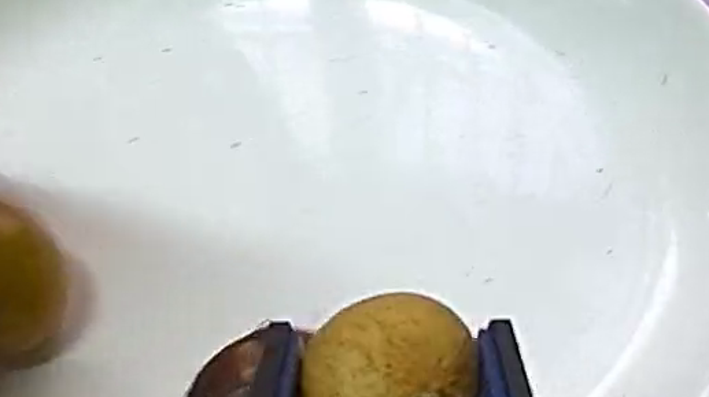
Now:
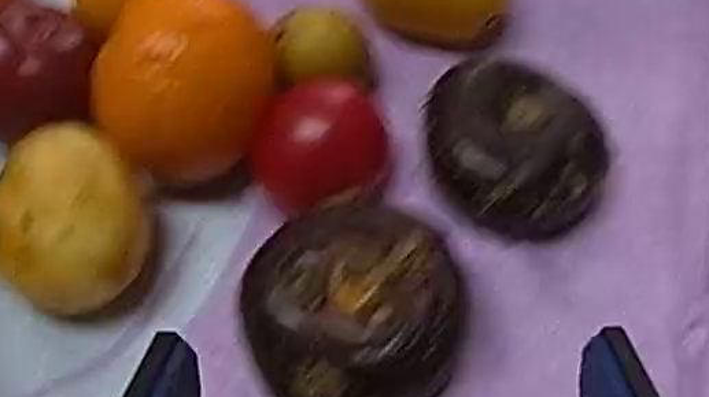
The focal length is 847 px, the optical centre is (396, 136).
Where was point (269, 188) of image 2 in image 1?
out of view
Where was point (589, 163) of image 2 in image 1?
out of view
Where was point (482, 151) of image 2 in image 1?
out of view
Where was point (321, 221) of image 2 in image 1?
out of view
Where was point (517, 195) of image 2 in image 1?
out of view
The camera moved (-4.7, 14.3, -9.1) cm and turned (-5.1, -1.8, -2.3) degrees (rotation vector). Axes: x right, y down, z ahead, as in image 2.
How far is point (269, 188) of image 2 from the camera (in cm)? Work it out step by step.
In image 1: out of view, so can't triangulate
Depth by eye ≈ 18.0 cm
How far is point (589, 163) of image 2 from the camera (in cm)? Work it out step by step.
In image 1: out of view, so can't triangulate
Depth by eye ≈ 17.8 cm
